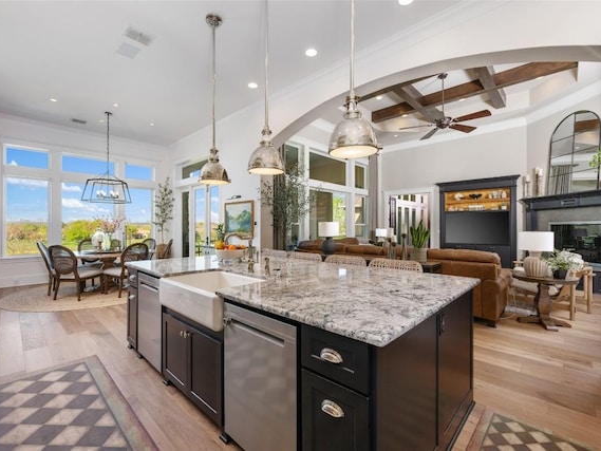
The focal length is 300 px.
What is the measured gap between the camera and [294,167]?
229 inches

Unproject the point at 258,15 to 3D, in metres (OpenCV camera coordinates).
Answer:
(-0.44, -2.21, 3.10)

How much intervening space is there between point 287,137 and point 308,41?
181 centimetres

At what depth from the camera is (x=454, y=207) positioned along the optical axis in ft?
25.7

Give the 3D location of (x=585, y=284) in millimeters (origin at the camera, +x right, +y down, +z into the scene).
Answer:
(4182, 866, 4364)

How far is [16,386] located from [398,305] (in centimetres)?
306

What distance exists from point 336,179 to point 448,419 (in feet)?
21.5

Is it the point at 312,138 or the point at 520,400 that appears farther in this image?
the point at 312,138

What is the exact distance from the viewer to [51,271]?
16.7 feet

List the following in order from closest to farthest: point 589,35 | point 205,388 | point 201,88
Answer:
point 205,388, point 589,35, point 201,88

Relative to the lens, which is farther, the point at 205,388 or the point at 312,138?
the point at 312,138

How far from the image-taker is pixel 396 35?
342cm

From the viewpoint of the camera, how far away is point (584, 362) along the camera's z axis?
9.10ft

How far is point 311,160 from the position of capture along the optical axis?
707 cm

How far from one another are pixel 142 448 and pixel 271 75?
4.43 metres

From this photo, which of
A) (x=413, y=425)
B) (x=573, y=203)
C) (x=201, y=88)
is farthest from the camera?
(x=573, y=203)

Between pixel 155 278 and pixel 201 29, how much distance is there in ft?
9.20

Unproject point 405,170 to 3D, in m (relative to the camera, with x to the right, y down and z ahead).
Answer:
(3.07, -1.62, 8.72)

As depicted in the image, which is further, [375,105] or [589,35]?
[375,105]

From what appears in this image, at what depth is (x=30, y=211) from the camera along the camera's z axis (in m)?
6.31

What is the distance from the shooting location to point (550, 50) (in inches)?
105

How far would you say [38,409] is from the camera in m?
2.10

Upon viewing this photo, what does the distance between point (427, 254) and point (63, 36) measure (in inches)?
208
